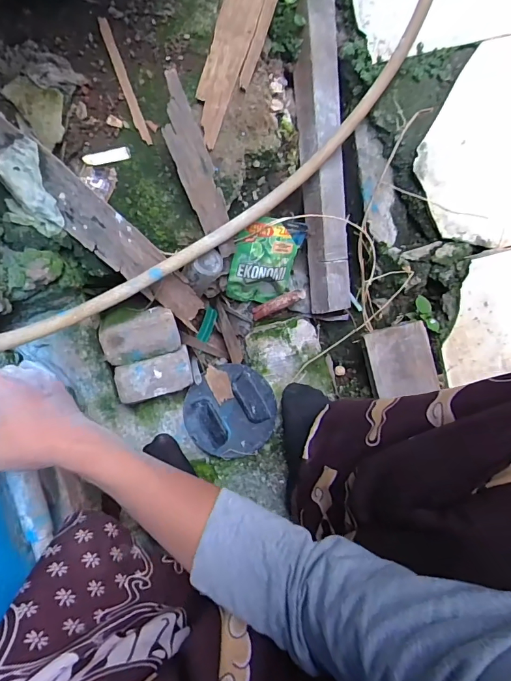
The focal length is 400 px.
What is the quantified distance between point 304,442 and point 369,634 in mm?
274

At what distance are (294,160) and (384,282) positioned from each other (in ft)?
0.755

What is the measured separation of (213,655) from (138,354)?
37.8 centimetres

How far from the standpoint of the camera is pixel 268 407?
61.3cm

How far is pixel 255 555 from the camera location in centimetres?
32.6

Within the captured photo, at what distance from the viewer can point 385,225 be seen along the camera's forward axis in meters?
0.625

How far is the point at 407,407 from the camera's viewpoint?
1.280ft

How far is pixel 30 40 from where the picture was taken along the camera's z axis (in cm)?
49.8

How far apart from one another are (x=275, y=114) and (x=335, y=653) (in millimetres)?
610

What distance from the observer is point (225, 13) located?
1.669 feet

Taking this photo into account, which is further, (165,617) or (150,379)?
(150,379)

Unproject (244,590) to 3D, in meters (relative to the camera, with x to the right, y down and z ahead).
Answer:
(-0.009, 0.207, 0.332)

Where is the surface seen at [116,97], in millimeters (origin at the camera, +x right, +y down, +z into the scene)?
(-179, -313, 518)

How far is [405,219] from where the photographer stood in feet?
2.045

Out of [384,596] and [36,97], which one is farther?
[36,97]

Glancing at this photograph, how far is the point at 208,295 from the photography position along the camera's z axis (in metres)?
0.701

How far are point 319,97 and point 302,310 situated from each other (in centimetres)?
31.4

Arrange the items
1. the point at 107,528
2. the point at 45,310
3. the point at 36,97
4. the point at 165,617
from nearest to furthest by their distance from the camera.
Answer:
the point at 165,617 → the point at 107,528 → the point at 36,97 → the point at 45,310

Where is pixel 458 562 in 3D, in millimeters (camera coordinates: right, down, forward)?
(133, 146, 264)

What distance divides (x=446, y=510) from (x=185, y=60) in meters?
0.582

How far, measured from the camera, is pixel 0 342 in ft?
1.432

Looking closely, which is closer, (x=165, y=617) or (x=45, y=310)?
(x=165, y=617)

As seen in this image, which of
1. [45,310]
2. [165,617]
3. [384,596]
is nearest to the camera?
[384,596]
